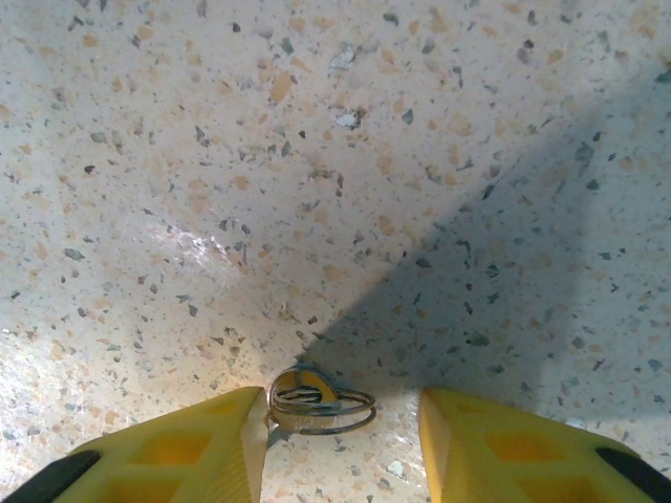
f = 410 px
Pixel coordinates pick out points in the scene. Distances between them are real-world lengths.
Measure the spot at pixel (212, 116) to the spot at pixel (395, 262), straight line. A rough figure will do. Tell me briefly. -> roughly 2 inches
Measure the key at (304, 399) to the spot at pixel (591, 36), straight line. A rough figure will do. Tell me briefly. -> roughly 4 inches
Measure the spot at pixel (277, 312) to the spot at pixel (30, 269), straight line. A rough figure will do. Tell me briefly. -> roughly 2 inches
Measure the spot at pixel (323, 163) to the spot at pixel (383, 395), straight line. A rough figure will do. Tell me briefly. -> roughly 2 inches
